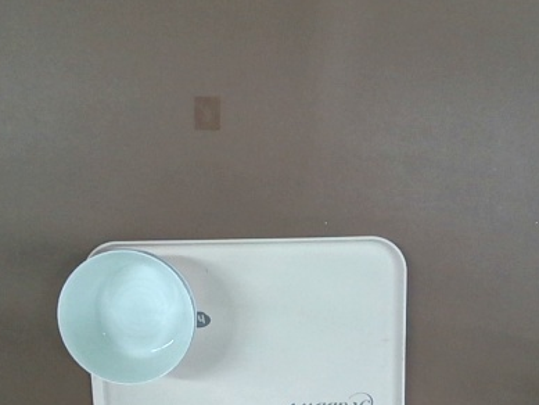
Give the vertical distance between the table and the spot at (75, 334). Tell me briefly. The spot at (75, 334) is 5.3 centimeters above the table.
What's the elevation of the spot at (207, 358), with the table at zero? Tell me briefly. The spot at (207, 358) is 0.0 centimeters above the table.
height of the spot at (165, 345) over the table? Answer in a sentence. Relative to the table, the height of the spot at (165, 345) is 2.1 centimeters.
